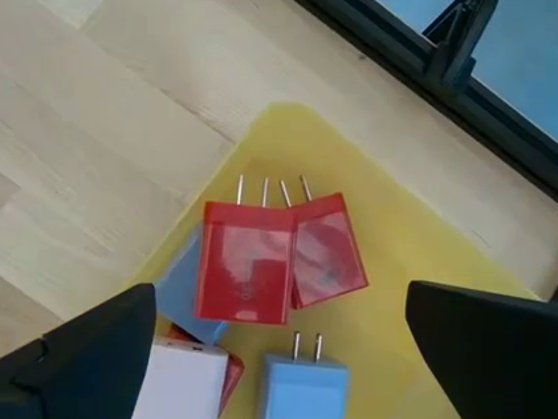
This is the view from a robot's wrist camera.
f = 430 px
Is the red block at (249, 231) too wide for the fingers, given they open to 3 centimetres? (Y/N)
Y
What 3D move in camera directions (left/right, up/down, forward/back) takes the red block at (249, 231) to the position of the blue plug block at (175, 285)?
3.8 centimetres left, 2.8 centimetres down, 2.0 centimetres forward
